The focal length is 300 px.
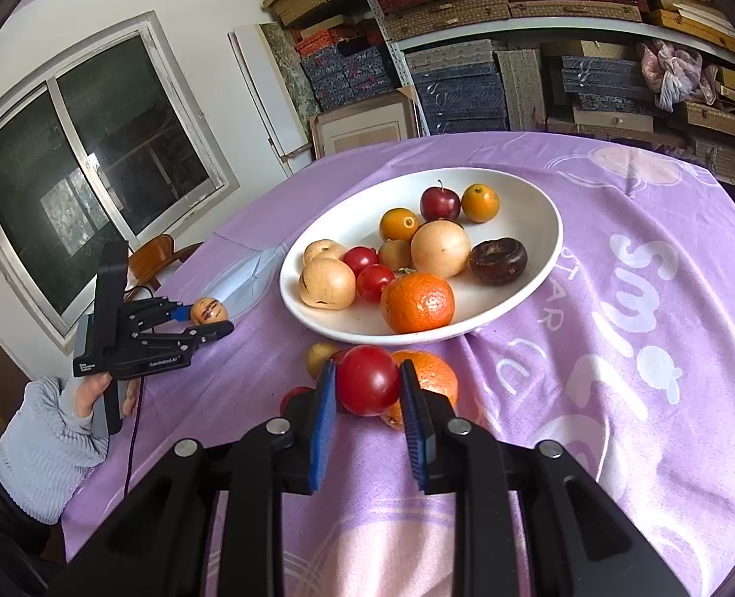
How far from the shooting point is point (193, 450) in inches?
2.43

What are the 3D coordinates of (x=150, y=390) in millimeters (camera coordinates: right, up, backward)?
(-255, -109, -279)

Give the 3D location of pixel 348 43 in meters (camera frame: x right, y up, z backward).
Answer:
(-0.101, 1.380, -1.214)

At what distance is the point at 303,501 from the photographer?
0.151m

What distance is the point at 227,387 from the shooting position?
0.806 ft

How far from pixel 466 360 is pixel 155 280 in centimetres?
124.0

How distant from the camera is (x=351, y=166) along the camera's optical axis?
0.599m

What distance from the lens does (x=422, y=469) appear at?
0.066 metres

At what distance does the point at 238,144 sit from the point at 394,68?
0.854 metres

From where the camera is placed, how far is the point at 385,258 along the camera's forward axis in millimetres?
253

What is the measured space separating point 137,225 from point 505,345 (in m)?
1.548

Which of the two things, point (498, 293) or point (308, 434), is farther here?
point (498, 293)

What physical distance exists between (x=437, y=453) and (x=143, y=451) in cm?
30.3

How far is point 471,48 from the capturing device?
0.859 m

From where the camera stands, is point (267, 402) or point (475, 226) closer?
point (267, 402)

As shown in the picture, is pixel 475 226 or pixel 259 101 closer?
pixel 475 226

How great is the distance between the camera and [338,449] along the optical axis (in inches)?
6.74

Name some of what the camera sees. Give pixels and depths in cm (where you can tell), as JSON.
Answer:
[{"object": "small yellowish fruit", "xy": [319, 357]}, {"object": "red fruit", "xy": [367, 387], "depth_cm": 10.8}, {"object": "bowl", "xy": [544, 216], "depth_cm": 22.0}, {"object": "orange", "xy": [433, 372], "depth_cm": 14.5}]
